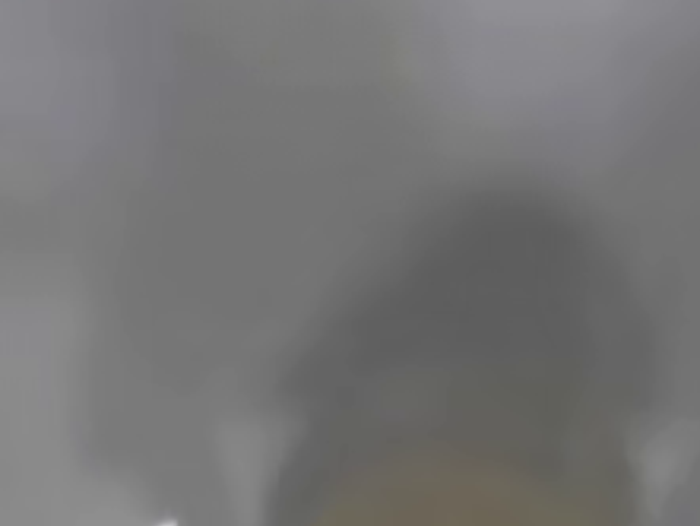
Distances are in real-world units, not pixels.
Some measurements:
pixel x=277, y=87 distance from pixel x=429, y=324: 6.3 centimeters
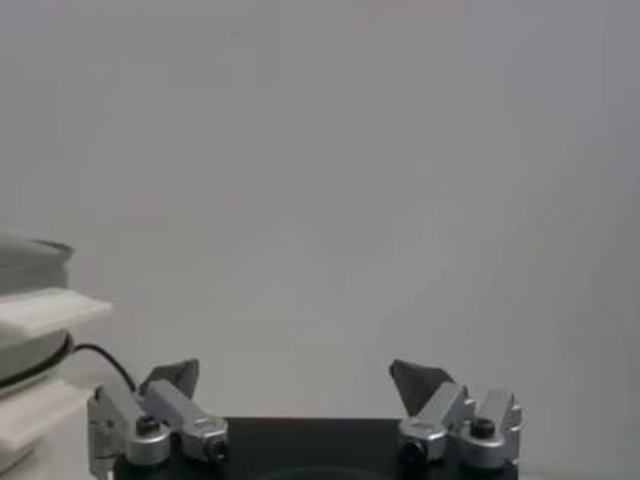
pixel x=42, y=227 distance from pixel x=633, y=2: 69.0 centimeters
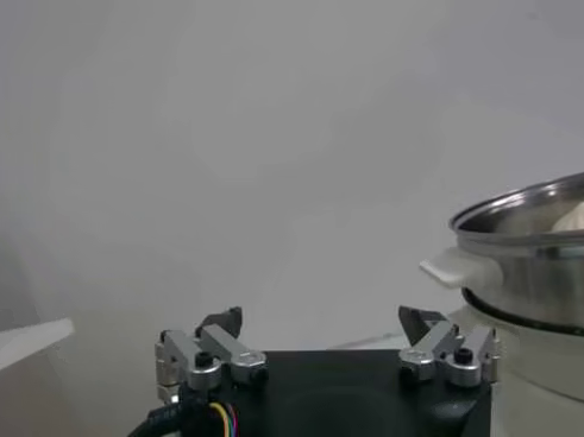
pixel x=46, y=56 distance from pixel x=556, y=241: 80.8 centimeters
